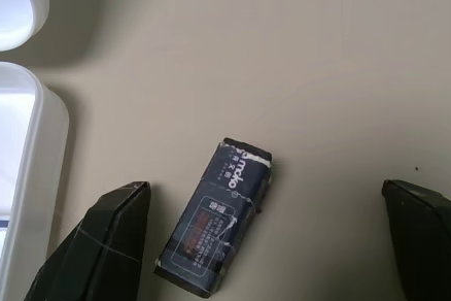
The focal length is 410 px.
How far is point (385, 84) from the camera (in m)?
0.132
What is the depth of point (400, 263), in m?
0.110
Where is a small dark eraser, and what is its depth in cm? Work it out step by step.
Position in the image: (217, 218)
Edges: (181, 286), (256, 146)
Span in pixels = √((256 − 181)² + (286 − 146)²) = 159 px
True span ≈ 4.2 cm
Depth = focal length × true span ÷ span in pixels = 410 × 4.2 ÷ 159 = 10.8 cm
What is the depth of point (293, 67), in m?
0.136
